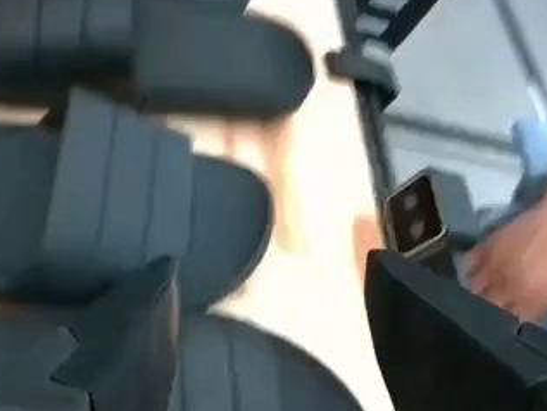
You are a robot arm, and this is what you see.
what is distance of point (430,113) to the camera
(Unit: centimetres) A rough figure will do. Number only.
194

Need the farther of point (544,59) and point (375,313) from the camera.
point (544,59)

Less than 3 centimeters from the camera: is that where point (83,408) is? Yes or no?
no

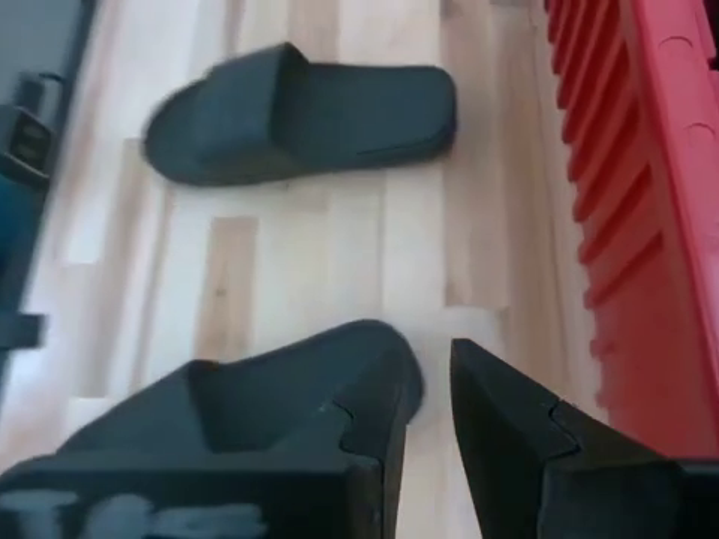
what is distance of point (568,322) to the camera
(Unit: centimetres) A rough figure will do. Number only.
32

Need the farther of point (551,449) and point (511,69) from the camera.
point (511,69)

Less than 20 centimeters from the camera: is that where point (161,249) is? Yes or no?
no

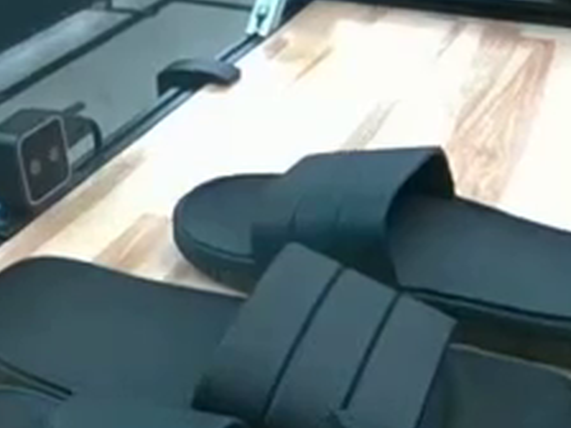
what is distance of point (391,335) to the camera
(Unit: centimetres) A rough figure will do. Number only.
31

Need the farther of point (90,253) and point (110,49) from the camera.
point (110,49)

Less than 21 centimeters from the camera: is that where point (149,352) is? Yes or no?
no

